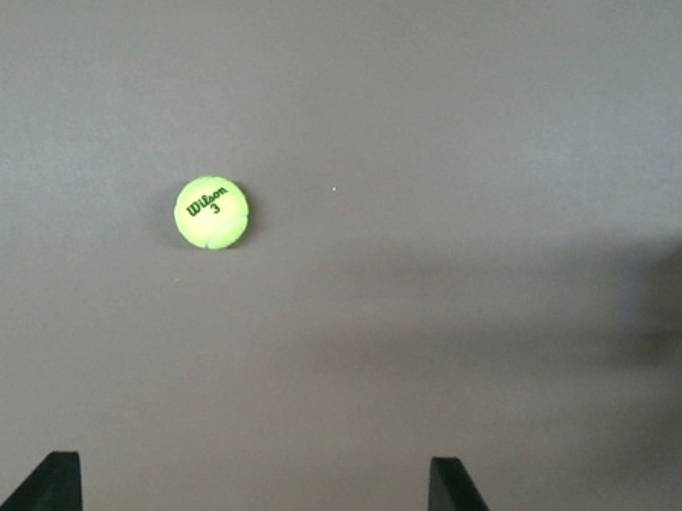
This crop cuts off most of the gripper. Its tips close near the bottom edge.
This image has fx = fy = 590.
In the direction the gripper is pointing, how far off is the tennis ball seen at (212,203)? 37.8 centimeters
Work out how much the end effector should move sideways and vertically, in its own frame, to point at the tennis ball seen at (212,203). left by 6.3 centimeters and up by 8.7 centimeters
